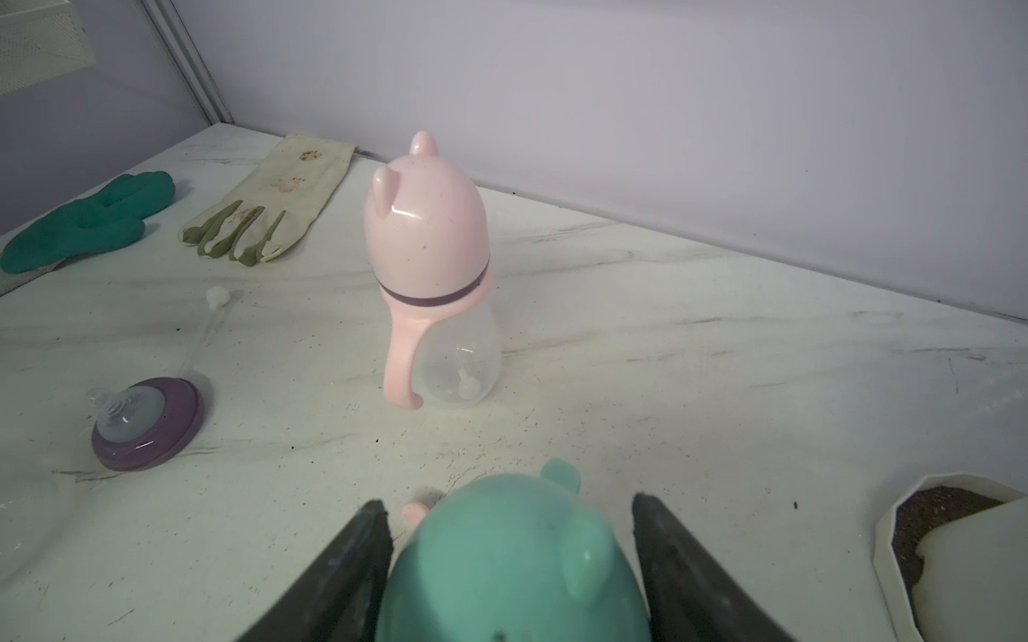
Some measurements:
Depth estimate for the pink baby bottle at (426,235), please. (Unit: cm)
That's 17.0 cm.

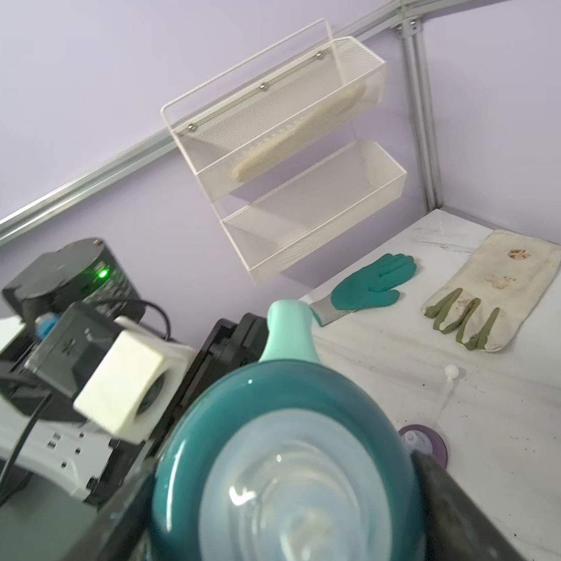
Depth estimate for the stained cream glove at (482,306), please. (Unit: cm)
That's 54.7 cm.

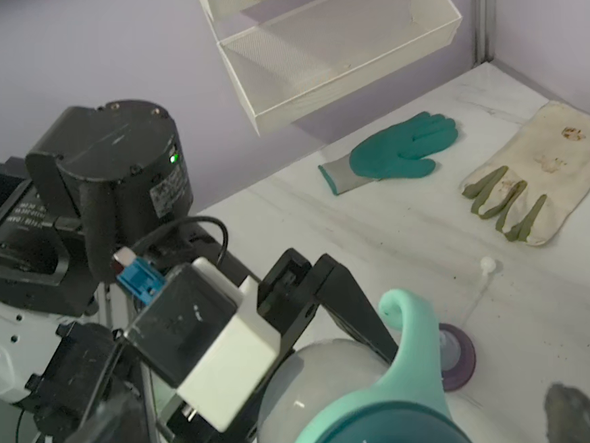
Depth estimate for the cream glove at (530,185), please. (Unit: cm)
That's 63.6 cm.

